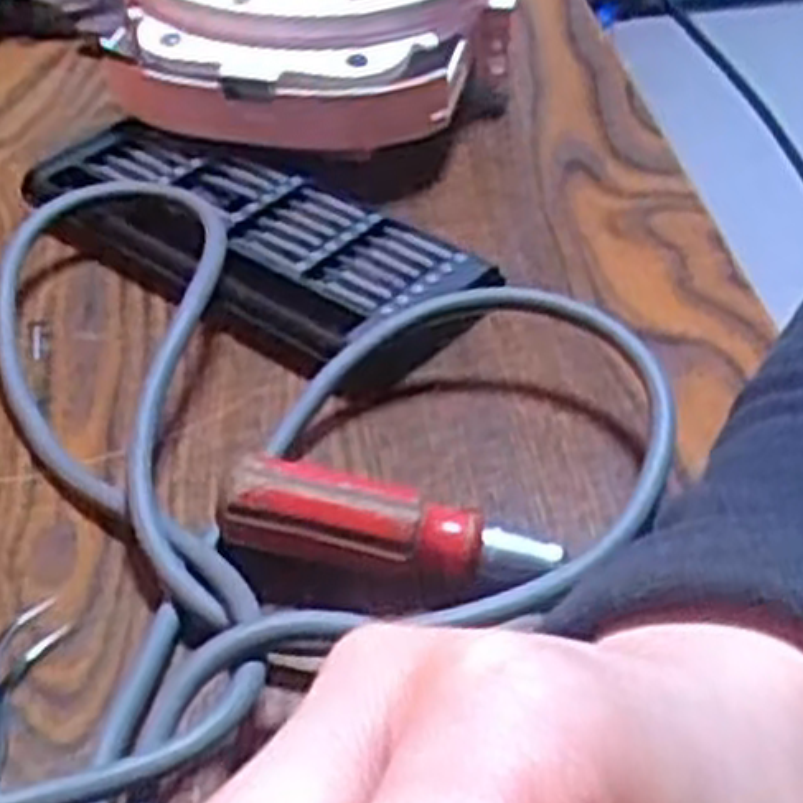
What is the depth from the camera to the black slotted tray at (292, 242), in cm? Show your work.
Opposite edges: (62, 151), (450, 342)
True span across the view ≈ 14.4 cm
Span in the image = √((450 - 62)² + (342 - 151)²) = 432 px
Focal length ≈ 1300 px
Distance from the camera = focal length × true span / span in the image = 1300 × 14.4 / 432 = 43.3 cm
